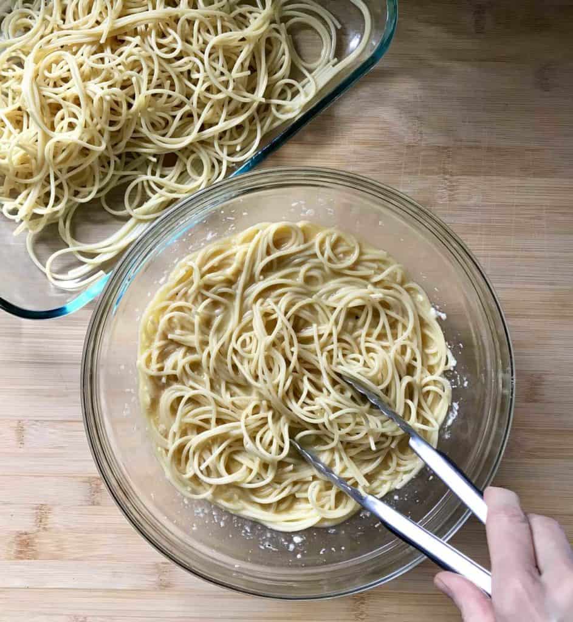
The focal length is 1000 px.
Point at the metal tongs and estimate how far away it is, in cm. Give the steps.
Position in the image: (406, 523)
Opposite edges: (343, 376), (490, 594)
Apparent size = sqrt((490 - 343)^2 + (594 - 376)^2) = 263 px
Actual size: about 15.1 cm
Depth = focal length * actual size / apparent size = 1000 * 15.1 / 263 = 57.4 cm
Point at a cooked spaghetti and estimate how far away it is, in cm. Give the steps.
Position in the image: (287, 371)
Opposite edges: (146, 413), (439, 329)
Apparent size = sqrt((439 - 146)^2 + (413 - 329)^2) = 305 px
Actual size: about 19.2 cm
Depth = focal length * actual size / apparent size = 1000 * 19.2 / 305 = 63.0 cm
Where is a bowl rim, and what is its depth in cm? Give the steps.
Position in the image: (195, 210)
Opposite edges: (93, 456), (444, 223)
Apparent size = sqrt((444 - 93)^2 + (456 - 223)^2) = 421 px
Actual size: about 26.0 cm
Depth = focal length * actual size / apparent size = 1000 * 26.0 / 421 = 61.8 cm
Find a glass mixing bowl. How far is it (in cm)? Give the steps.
Position in the image: (361, 533)
Opposite edges: (162, 551), (436, 218)
Apparent size = sqrt((436 - 162)^2 + (551 - 218)^2) = 431 px
Actual size: about 27.1 cm
Depth = focal length * actual size / apparent size = 1000 * 27.1 / 431 = 62.9 cm
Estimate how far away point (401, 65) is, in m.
0.66
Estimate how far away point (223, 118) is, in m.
0.65
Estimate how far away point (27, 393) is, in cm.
65.1
